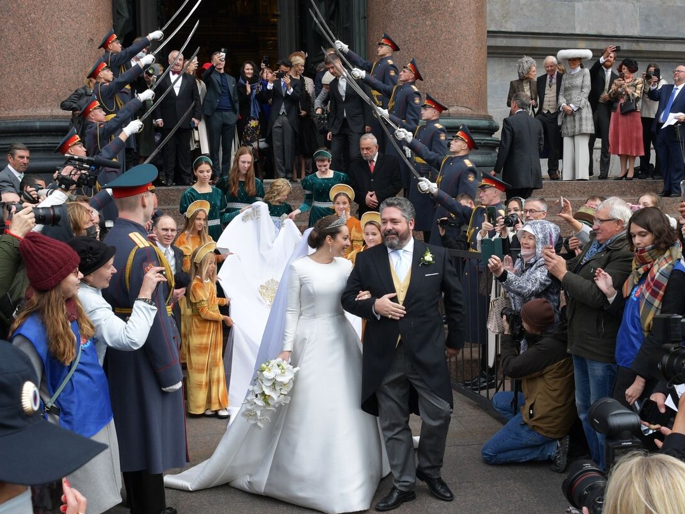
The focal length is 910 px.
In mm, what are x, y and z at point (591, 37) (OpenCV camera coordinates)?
(5109, -4497, 18524)

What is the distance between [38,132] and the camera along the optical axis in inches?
430

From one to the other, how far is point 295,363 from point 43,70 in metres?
6.59

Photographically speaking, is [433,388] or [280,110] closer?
[433,388]

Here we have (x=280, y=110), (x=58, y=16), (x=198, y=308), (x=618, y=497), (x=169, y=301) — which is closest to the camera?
(x=618, y=497)

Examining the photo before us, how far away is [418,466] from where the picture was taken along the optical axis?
19.6ft

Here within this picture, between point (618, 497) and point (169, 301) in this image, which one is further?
point (169, 301)

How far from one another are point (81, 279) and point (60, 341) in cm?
50

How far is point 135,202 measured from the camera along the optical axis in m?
5.41

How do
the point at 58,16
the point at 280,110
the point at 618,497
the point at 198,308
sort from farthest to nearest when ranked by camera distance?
the point at 280,110 > the point at 58,16 > the point at 198,308 > the point at 618,497

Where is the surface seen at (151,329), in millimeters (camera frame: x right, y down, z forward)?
(-1081, 408, 5171)

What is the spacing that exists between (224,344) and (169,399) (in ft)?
12.2

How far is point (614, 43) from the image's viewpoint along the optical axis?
18.6m

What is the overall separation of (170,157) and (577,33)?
9.84m

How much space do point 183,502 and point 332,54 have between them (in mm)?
8502

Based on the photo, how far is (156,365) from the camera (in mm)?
5240

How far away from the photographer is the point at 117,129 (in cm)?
894

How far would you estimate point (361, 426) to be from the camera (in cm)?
598

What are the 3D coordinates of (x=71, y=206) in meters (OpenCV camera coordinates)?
(-1.73, -0.32, 5.82)

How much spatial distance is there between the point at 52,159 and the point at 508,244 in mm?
5738

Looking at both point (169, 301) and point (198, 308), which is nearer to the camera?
point (169, 301)

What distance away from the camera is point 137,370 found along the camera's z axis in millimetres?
5254

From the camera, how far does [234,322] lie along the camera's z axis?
328 inches
